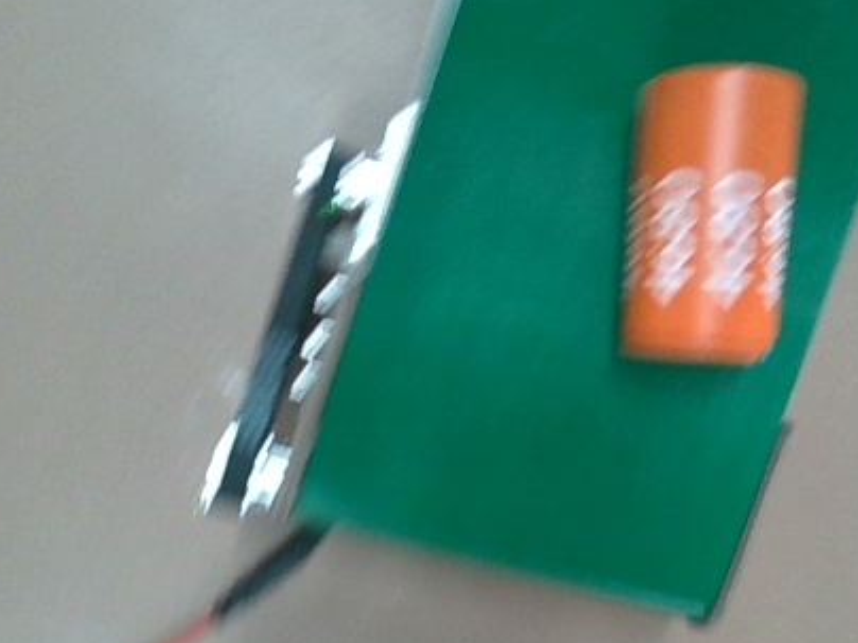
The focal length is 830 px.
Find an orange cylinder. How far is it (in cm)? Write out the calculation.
Location: (718, 128)
Endpoints: (698, 361), (725, 63)
Apparent size = √((725 − 698)² + (361 − 63)²) = 299 px
Real size ≈ 8.7 cm
Distance = focal length × real size ÷ apparent size = 830 × 8.7 ÷ 299 = 24.2 cm
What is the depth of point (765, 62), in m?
0.260
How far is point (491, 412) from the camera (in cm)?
26.7
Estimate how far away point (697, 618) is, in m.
0.295
